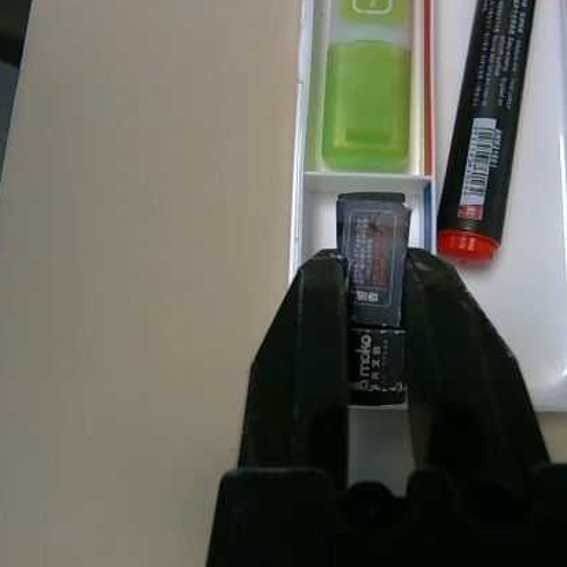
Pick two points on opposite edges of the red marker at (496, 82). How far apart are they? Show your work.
True span ≈ 1.7 cm
Opposite edges: (463, 78), (523, 87)
Span in the image = √((523 − 463)² + (87 − 78)²) = 61 px
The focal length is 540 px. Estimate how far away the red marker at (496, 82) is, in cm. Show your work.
Depth = focal length × true span ÷ span in the image = 540 × 1.7 ÷ 61 = 15.0 cm
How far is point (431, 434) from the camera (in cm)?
8.1
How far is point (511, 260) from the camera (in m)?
0.153
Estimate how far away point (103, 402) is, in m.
0.145
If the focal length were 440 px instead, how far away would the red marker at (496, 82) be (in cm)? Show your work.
Depth = focal length × true span ÷ span in the image = 440 × 1.7 ÷ 61 = 12.3 cm
